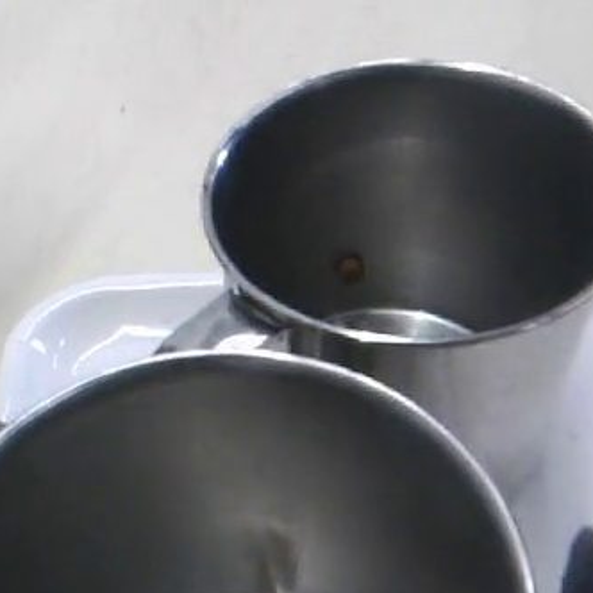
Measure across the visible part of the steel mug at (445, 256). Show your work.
True size: about 8.1 cm
Opposite edges: (213, 159), (586, 315)
Size in the image = sqrt((586 - 213)^2 + (315 - 159)^2) = 404 px
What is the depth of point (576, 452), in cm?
22.2
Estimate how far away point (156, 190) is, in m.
0.307
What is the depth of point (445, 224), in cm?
22.6
